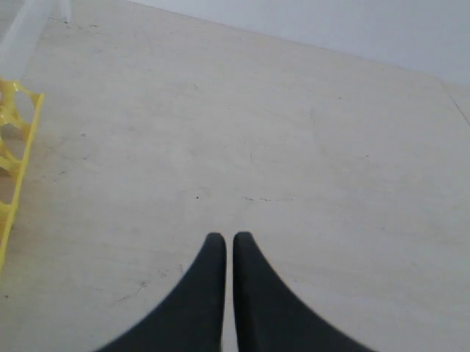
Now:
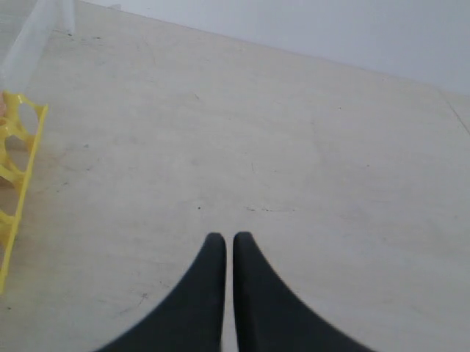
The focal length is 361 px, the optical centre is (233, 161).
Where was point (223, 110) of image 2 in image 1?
[222, 99]
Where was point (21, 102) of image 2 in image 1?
[17, 90]
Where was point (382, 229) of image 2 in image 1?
[381, 219]
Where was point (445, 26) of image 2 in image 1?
[446, 16]
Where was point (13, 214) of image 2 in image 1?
[9, 203]
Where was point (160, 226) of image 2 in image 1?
[158, 215]
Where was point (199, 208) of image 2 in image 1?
[197, 198]
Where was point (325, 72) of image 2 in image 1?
[325, 62]
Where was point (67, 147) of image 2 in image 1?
[63, 136]
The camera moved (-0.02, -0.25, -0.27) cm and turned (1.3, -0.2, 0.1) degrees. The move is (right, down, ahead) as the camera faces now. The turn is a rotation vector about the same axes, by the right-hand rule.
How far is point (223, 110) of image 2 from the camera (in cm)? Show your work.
In image 1: (222, 99)
Lens distortion: small
Corrected for the turn = (222, 99) rotated by (-1.3, 0.2, -0.1) degrees = (223, 107)
Shift in y = 107 - 110 = -3 px, too small to triangulate
Depth ≈ 46.7 cm
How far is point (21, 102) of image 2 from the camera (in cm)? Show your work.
In image 1: (17, 90)
Lens distortion: small
Corrected for the turn = (17, 90) rotated by (-1.3, 0.2, -0.1) degrees = (19, 99)
Shift in y = 99 - 102 = -3 px, too small to triangulate
Depth ≈ 36.9 cm
